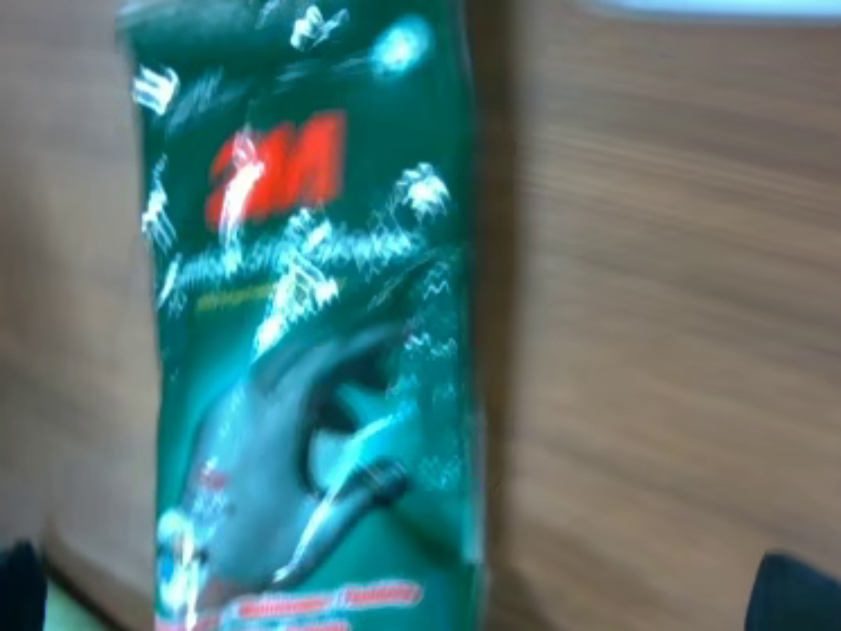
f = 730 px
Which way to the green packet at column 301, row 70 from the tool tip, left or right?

left

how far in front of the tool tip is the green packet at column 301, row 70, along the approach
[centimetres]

~18.2cm

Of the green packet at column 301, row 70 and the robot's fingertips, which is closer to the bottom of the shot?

the robot's fingertips

